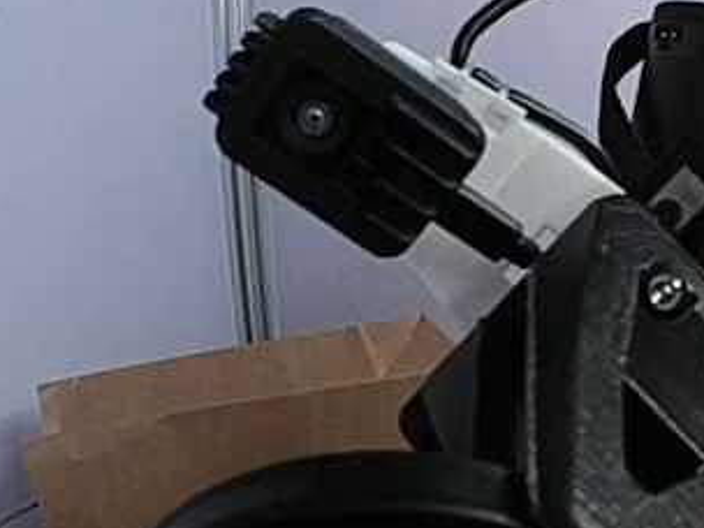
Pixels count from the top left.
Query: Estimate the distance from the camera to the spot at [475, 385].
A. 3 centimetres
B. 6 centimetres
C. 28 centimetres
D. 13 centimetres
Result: D.
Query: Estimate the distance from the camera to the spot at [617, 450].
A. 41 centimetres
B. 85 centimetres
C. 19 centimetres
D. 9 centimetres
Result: D.
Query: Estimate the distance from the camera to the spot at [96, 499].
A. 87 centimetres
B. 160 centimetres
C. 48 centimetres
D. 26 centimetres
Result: C.
